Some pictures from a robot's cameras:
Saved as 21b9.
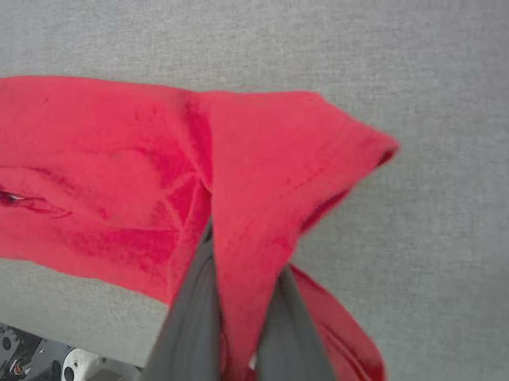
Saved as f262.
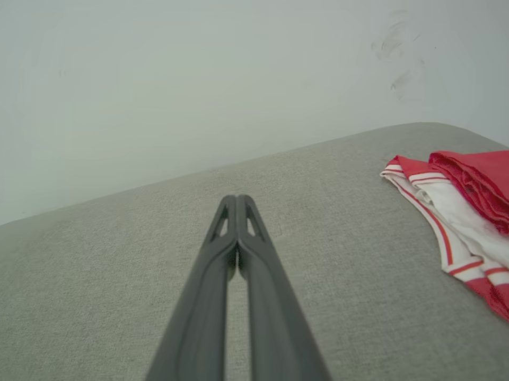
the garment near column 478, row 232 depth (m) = 0.214
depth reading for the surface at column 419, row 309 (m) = 0.193
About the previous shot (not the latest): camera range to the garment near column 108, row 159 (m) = 0.168
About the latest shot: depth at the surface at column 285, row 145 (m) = 0.673
